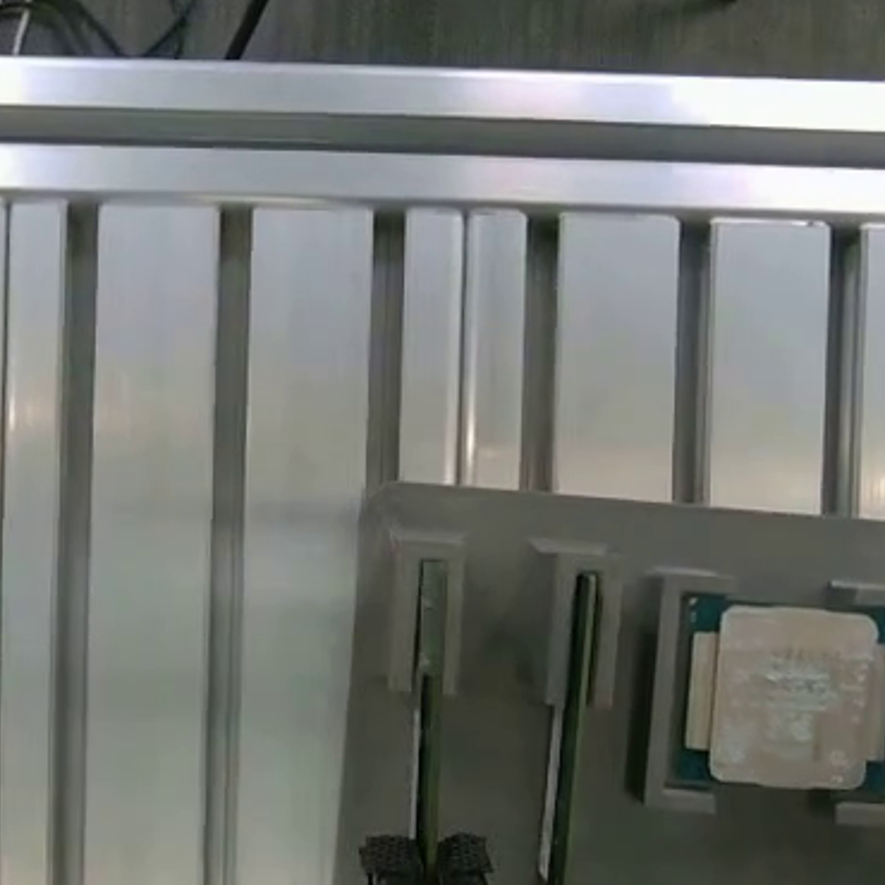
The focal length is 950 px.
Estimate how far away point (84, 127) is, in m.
0.246
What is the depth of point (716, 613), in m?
0.226
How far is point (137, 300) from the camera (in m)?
0.243
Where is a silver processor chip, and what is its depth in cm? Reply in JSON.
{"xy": [800, 706], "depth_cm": 22.4}
